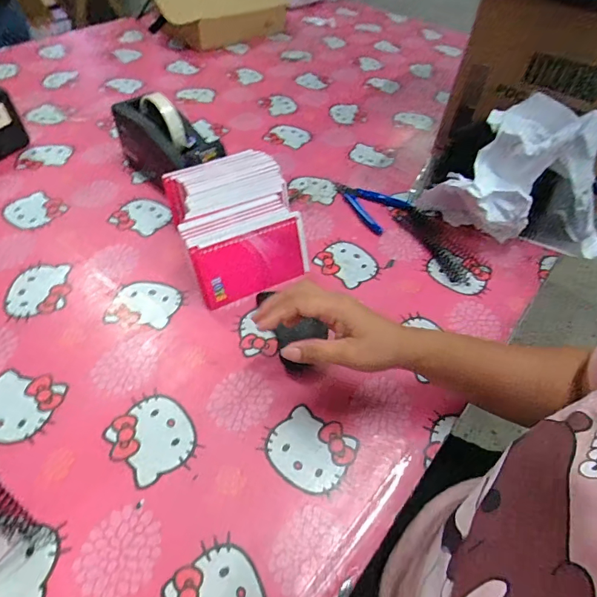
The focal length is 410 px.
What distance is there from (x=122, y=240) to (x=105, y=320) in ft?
0.440

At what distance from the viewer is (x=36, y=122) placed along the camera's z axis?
0.752 m

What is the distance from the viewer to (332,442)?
0.404 m

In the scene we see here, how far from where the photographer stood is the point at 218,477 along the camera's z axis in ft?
1.240

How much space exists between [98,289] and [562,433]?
1.608ft

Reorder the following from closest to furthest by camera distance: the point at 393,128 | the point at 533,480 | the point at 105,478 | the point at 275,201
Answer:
the point at 533,480 → the point at 105,478 → the point at 275,201 → the point at 393,128

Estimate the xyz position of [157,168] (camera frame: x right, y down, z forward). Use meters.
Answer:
(-0.207, -0.191, 0.608)

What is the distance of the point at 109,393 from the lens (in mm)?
423

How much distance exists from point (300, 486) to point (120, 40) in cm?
109.9

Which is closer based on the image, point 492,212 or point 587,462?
point 587,462

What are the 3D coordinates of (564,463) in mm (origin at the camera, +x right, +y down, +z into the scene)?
(158, 98, 246)

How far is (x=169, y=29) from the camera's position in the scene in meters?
1.000

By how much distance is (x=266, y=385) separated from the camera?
437 mm

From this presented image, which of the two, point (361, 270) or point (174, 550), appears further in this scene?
point (361, 270)

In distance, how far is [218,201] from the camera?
0.507 metres

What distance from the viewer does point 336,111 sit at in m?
0.832

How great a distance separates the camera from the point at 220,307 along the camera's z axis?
502 mm

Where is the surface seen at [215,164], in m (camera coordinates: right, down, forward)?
(-0.110, -0.176, 0.547)

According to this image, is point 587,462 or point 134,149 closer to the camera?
point 587,462

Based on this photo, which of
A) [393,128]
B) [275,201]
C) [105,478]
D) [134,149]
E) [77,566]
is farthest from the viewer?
[393,128]

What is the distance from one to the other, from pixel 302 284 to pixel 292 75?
0.742m

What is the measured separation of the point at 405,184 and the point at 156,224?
0.427 m

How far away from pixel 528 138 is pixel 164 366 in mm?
505
